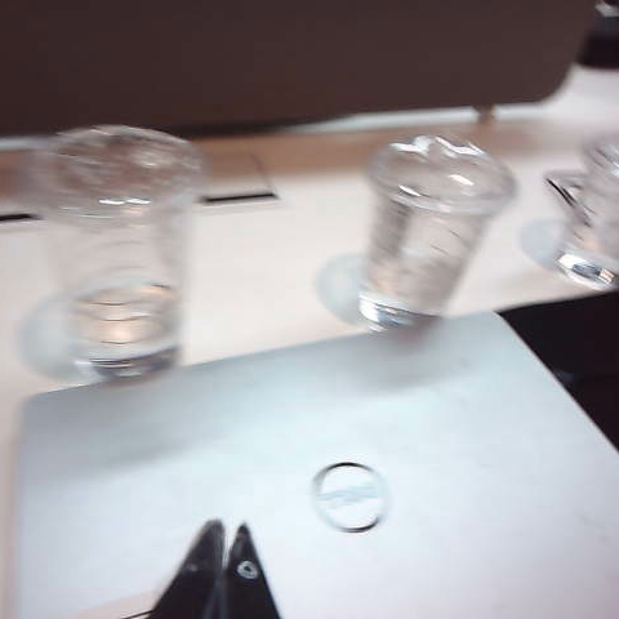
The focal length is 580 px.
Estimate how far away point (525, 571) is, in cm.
28.5
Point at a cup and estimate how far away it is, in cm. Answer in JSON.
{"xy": [112, 190], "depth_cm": 28.9}
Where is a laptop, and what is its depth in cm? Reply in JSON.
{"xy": [410, 471], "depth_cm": 32.2}
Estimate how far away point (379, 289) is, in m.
0.42
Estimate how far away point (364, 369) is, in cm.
37.8
